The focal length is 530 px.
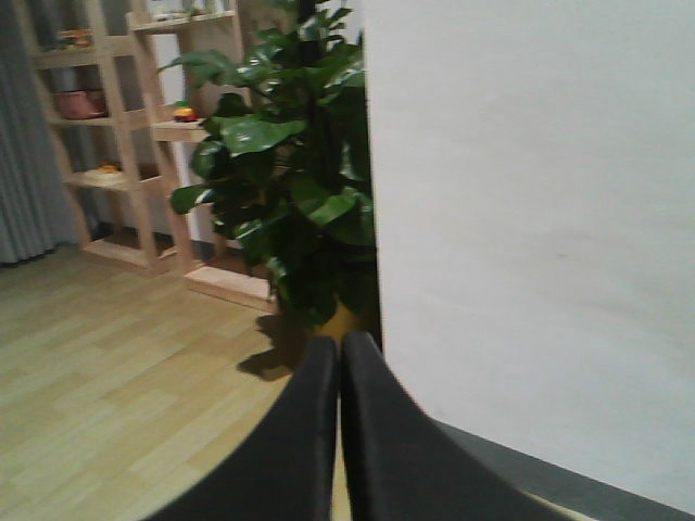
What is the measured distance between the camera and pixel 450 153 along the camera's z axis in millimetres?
1176

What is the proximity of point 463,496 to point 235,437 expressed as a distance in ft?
5.505

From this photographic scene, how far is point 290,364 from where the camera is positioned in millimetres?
1964

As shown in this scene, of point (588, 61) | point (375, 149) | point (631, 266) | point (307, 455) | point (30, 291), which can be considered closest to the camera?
point (307, 455)

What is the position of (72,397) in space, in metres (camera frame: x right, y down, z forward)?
(-0.909, 0.551, 1.863)

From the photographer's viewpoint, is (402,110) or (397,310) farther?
(397,310)

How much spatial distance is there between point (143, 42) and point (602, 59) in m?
2.134

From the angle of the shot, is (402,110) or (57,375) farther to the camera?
(57,375)

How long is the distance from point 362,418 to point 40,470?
1788 millimetres

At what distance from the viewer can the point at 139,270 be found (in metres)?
2.893

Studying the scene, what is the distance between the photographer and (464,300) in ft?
4.199

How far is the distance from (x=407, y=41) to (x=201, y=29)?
1.541m

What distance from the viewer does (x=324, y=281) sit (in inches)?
67.16

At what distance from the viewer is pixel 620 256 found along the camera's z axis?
3.389ft

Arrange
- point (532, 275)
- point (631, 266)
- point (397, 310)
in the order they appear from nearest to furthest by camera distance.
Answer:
point (631, 266) → point (532, 275) → point (397, 310)

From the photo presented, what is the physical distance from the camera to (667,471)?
1.128 m

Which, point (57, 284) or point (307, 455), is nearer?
point (307, 455)

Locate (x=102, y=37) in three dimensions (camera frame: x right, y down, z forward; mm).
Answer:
(-1105, -945, 2556)

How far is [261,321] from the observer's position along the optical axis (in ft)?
7.538

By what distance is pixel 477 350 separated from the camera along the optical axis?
1.307 meters

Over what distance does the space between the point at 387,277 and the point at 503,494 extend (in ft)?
4.362

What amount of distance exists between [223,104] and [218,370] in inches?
37.44

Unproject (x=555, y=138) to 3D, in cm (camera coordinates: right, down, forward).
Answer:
(41.6, -18.9, 103.3)
